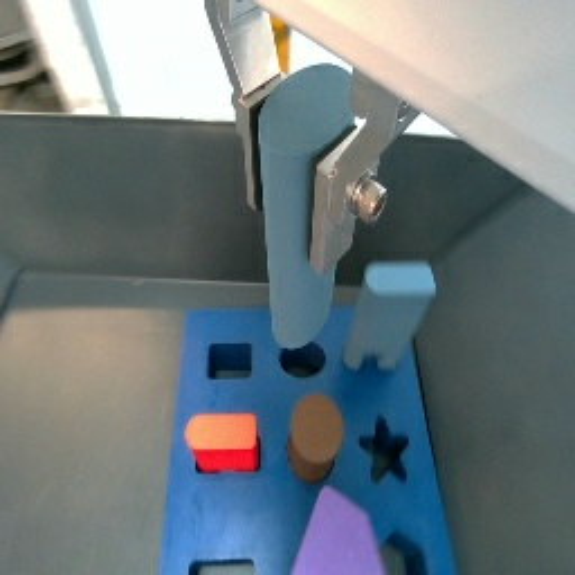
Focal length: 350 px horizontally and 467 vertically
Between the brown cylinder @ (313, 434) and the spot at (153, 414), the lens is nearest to the brown cylinder @ (313, 434).
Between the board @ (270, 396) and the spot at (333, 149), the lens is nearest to the spot at (333, 149).
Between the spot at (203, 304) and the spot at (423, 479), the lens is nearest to the spot at (423, 479).
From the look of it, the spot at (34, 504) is 328 millimetres from the camera.
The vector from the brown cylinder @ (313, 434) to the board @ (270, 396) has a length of 73 millimetres.
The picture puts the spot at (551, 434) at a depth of 286 millimetres.
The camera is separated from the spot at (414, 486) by 297 millimetres.
